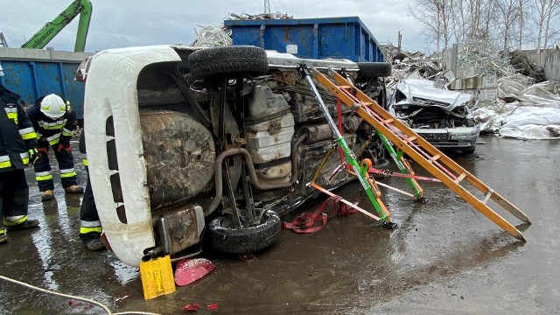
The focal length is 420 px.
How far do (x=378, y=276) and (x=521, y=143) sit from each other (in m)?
7.52

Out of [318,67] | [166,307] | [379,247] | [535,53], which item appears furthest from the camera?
[535,53]

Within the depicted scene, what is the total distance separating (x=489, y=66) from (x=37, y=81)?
16.0 meters

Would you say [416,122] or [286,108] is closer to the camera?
[286,108]

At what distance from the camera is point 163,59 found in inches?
113

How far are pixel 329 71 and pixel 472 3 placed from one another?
24.8m

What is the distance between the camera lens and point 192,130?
3143 millimetres

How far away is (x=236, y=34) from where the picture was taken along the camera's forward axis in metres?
8.10

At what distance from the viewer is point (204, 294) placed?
2828mm

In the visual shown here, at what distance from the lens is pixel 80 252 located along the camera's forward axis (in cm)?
369

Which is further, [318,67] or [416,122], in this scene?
[416,122]

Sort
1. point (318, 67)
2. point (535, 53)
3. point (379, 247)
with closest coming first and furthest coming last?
point (379, 247) < point (318, 67) < point (535, 53)

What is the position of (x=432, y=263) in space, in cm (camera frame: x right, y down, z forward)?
(115, 80, 313)

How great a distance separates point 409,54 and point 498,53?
6.12m

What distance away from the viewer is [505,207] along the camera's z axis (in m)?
3.86

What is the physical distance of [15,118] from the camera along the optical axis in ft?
14.1

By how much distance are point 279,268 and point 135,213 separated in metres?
1.14

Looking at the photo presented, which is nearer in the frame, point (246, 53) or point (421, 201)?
point (246, 53)

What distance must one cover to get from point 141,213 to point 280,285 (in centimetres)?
108

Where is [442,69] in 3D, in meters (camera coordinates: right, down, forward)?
(7.19, -3.90, 18.47)

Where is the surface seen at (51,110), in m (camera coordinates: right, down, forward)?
(-2.85, -0.58, 5.19)

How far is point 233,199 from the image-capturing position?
3.36 m

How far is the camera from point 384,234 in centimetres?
378
